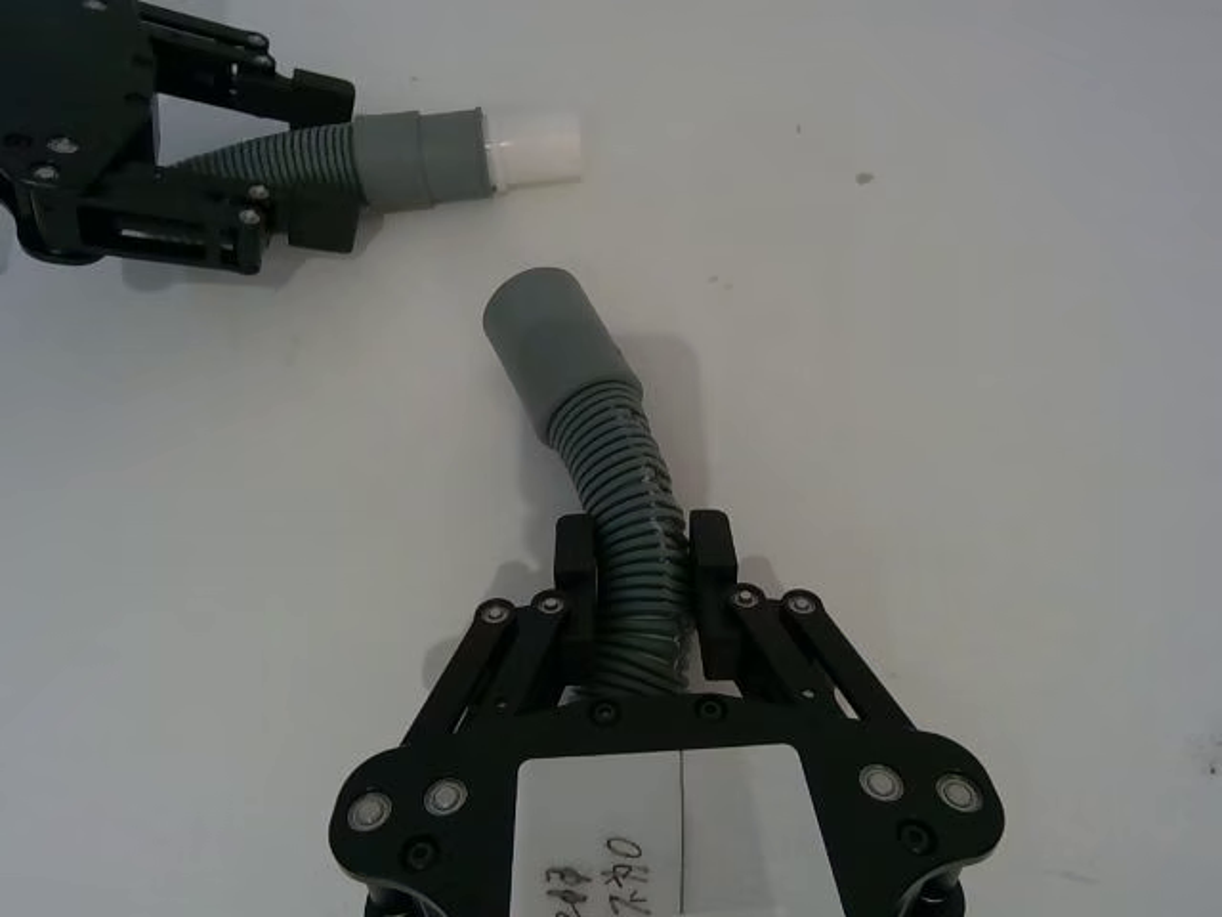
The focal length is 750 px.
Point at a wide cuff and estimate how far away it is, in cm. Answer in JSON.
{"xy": [547, 335], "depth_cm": 17.9}
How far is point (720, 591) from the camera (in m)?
0.153
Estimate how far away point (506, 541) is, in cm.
17.1
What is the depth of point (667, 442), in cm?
17.9
